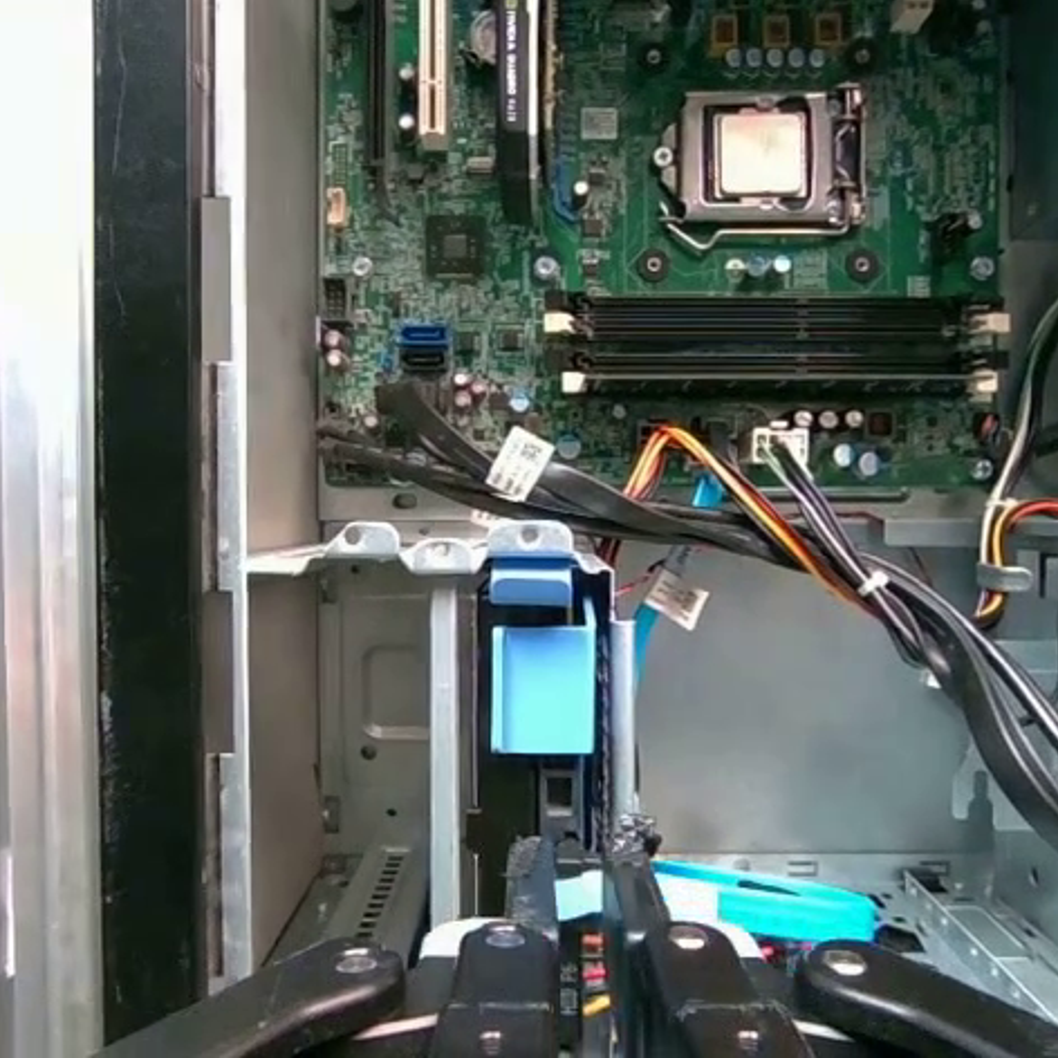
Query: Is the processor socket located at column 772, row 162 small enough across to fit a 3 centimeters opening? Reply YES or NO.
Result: NO.
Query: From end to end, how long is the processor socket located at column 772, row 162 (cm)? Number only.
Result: 7.4
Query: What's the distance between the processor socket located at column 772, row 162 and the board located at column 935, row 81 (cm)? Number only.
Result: 6.8
